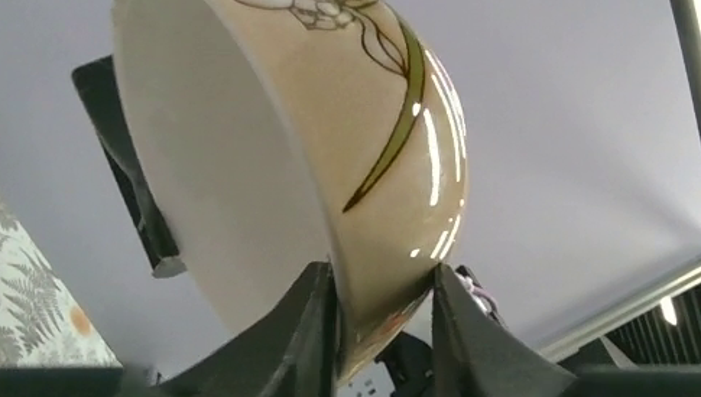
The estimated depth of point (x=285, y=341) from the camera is nine centimetres.
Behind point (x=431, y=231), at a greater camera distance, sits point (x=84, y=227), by seventy-four centimetres.
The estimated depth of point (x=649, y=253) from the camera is one hundred three centimetres.
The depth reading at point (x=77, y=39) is eighty centimetres.
